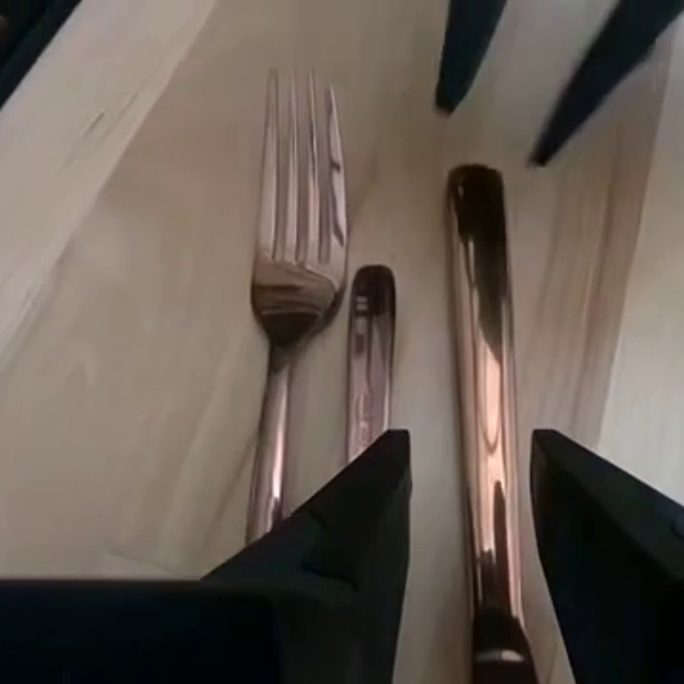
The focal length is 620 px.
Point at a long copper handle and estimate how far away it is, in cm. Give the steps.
Location: (474, 325)
Opposite edges: (460, 425), (515, 423)
Span in the image = √((515 − 460)² + (425 − 423)²) = 55 px
Physical span ≈ 1.2 cm
Distance = focal length × physical span ÷ span in the image = 620 × 1.2 ÷ 55 = 13.5 cm
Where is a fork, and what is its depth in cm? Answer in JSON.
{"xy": [295, 209], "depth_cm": 16.0}
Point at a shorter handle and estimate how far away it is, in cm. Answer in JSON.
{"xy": [371, 342], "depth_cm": 14.4}
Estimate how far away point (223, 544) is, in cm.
12.7
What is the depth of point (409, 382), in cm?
14.1
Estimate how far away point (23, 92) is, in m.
0.181
